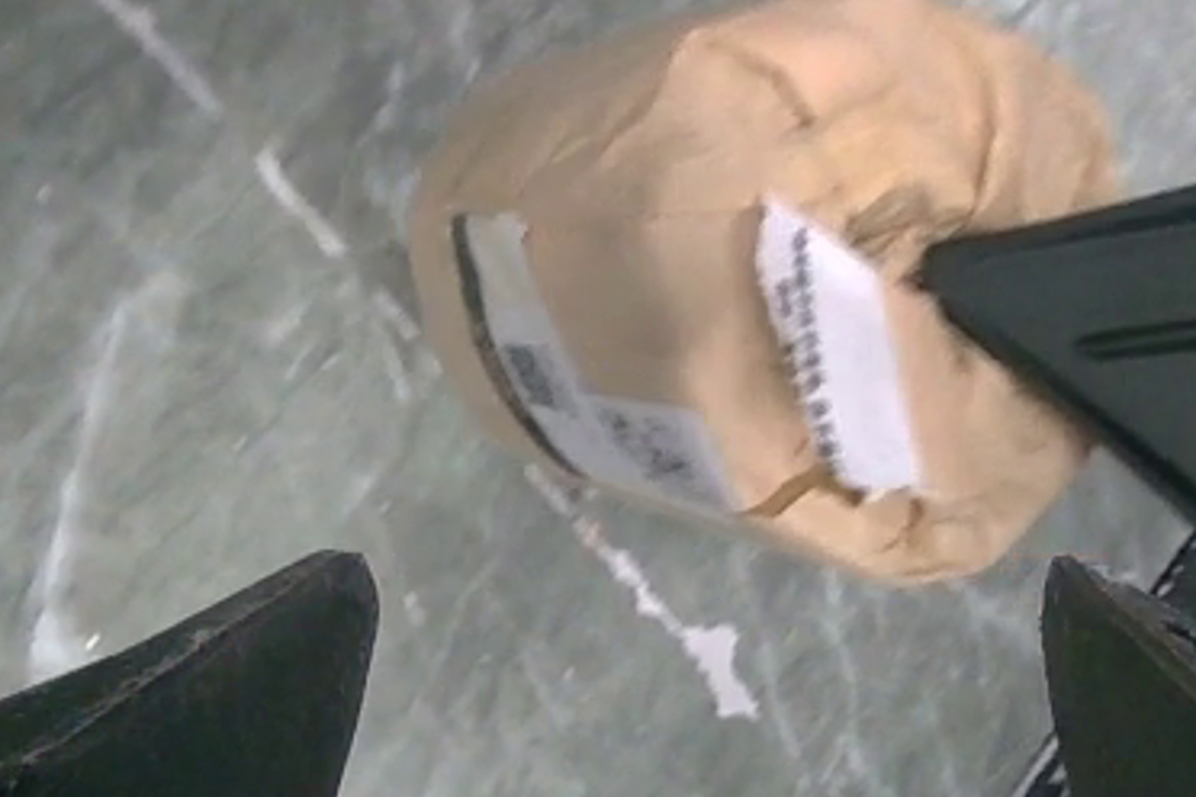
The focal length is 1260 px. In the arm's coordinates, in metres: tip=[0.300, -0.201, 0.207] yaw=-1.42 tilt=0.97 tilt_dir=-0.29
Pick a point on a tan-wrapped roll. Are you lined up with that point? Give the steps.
Tan-wrapped roll: pixel (679, 216)
Where the gripper would land, going straight down: (346, 488)
Gap right in the image ≈ 0.016 m
Gap up in the image ≈ 0.051 m
Image right, in the arm's axes = (cos(yaw), sin(yaw)) = (cos(-1.42), sin(-1.42)) = (0.150, -0.989)
Image up, in the arm's axes = (-sin(yaw), cos(yaw)) = (0.989, 0.150)
Move = gap right · image right + gap up · image up = 0.016 · (0.150, -0.989) + 0.051 · (0.989, 0.150) = (0.053, -0.008) m
Target = tip + move = (0.300, -0.201) + (0.053, -0.008) = (0.353, -0.209) m
Length of the move = √(0.053² + (-0.008)²) = 0.054 m
Lined up (within 0.02 m)? 0.054 ≥ 0.02, so no
